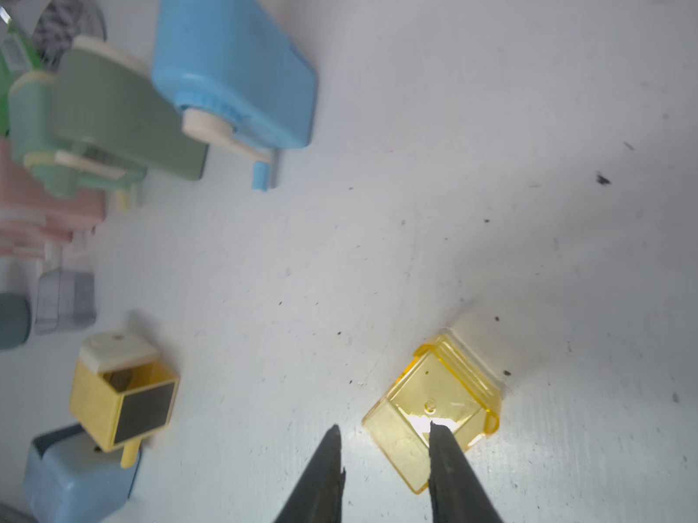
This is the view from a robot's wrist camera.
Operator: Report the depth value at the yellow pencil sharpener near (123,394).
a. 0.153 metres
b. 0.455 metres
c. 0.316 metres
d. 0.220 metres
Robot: d
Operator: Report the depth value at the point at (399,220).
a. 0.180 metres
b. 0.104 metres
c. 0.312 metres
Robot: a
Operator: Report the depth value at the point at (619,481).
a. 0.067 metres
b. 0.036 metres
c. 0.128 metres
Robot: c
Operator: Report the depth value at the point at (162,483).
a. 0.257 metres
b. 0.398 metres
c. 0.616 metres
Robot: a
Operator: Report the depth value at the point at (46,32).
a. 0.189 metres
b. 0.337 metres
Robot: b
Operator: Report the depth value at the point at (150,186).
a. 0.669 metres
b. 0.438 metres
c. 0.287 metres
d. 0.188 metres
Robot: c
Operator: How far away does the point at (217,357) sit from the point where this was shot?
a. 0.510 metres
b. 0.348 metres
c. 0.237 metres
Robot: c
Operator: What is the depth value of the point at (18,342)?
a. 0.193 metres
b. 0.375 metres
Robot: b
